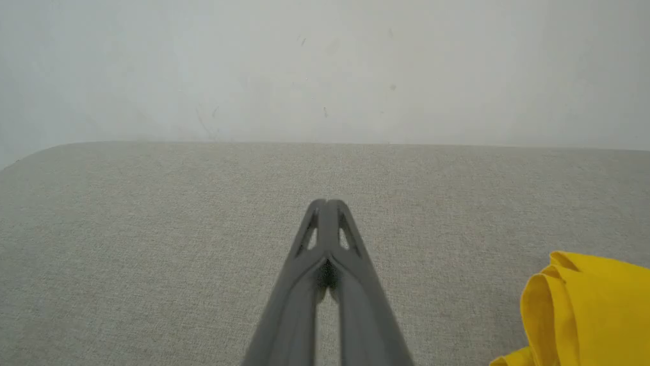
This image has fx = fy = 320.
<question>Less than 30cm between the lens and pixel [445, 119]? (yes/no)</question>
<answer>No.</answer>
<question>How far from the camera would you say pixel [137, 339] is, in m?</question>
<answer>0.22</answer>
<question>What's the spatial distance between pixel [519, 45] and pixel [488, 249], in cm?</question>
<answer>38</answer>
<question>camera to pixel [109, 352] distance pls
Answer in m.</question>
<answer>0.22</answer>
